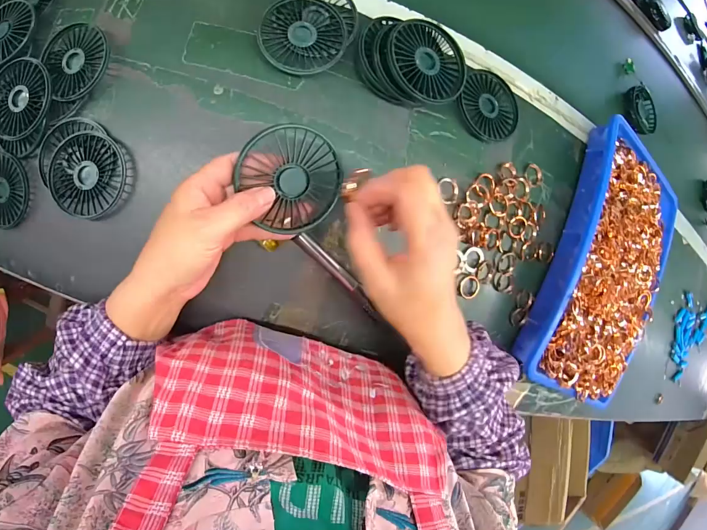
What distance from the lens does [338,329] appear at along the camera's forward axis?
16.21 inches

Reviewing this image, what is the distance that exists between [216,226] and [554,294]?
0.407 m

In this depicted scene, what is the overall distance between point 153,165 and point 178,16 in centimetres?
17.0

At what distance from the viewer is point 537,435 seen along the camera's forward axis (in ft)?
2.537

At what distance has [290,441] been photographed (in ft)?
0.705

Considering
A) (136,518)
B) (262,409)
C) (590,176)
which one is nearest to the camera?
(136,518)

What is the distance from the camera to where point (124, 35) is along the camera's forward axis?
297mm

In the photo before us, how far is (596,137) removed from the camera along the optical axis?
45.1cm

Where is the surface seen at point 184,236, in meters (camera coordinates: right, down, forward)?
(-0.117, -0.020, 0.247)

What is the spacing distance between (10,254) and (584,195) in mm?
730

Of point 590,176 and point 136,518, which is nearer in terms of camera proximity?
point 136,518

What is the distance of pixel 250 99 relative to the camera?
34.9 centimetres

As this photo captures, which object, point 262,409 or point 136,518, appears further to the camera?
point 262,409

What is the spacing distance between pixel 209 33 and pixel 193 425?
36.6 centimetres

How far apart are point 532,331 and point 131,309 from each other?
0.453 metres

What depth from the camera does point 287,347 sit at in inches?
12.70

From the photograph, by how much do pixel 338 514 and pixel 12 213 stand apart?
430 mm

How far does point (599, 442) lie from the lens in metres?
0.901

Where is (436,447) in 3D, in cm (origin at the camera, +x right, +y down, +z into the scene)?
(7.2, 14.4, 27.4)

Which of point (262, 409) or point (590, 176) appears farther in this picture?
point (590, 176)

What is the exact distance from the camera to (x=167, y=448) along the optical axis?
18.7 cm

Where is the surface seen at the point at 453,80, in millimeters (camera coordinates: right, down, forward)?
(112, -188, 356)

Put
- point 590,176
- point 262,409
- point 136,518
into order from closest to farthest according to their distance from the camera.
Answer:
point 136,518, point 262,409, point 590,176
